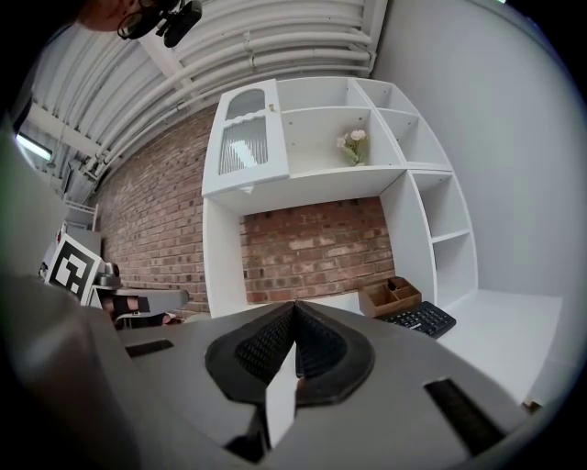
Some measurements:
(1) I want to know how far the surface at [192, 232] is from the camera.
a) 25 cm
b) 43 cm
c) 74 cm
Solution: c
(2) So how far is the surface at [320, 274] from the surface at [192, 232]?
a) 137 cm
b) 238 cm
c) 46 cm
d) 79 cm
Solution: d
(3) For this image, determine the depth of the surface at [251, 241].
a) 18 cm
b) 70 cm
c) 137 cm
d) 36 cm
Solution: b
